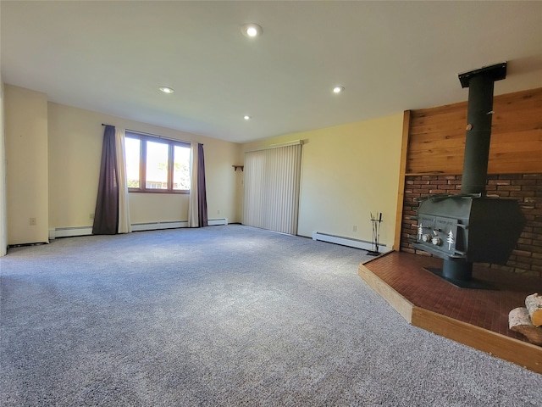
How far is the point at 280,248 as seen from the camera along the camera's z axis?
4168mm

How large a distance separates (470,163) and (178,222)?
569cm

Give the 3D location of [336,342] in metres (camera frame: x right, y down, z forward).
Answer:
(0.44, 0.94, 1.55)

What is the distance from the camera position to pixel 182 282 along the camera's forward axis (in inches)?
96.9

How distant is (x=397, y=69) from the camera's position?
2.53m

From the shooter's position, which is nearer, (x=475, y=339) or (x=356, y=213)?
(x=475, y=339)

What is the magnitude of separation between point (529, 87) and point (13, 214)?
7317mm

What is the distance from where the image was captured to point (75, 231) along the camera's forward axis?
4.39m

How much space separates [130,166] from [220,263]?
3.41 m

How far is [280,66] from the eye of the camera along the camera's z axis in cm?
256

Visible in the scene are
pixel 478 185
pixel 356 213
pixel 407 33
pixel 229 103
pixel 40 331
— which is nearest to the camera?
pixel 40 331

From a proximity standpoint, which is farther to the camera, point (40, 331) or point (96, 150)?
point (96, 150)

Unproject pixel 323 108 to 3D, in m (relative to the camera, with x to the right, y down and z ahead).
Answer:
(0.86, -1.56, 3.81)

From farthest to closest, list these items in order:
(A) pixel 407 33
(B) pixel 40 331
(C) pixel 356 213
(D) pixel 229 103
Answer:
(C) pixel 356 213 → (D) pixel 229 103 → (A) pixel 407 33 → (B) pixel 40 331

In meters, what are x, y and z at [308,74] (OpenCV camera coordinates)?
(0.44, -1.51, 2.70)

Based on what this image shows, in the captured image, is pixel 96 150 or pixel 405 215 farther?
pixel 96 150

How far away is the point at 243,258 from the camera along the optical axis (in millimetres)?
3455

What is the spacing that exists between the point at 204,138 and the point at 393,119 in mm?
4477

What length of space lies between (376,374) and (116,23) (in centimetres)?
323

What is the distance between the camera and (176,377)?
1.21 m

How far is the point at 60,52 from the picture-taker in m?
2.47

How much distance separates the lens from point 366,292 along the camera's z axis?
239cm

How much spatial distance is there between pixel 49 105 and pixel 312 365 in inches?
219
